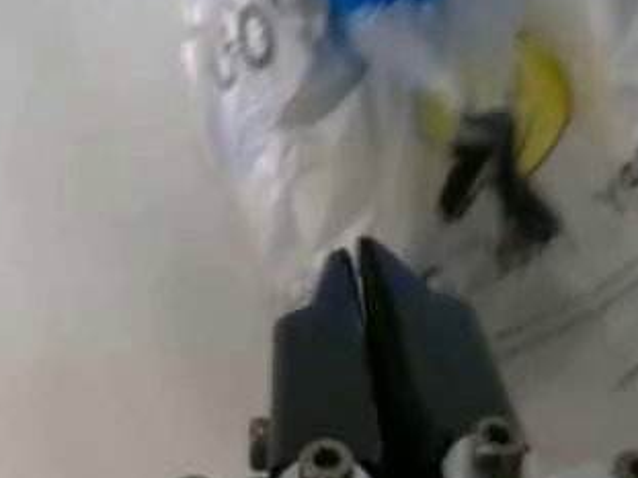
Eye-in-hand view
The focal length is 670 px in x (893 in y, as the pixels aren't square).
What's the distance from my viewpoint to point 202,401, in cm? 63.7 cm
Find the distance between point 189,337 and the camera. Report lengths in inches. 24.0 in
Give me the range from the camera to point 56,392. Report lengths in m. 0.705 m
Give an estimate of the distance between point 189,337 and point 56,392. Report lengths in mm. 199 mm
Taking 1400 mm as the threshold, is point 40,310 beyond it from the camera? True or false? false
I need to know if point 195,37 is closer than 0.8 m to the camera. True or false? true
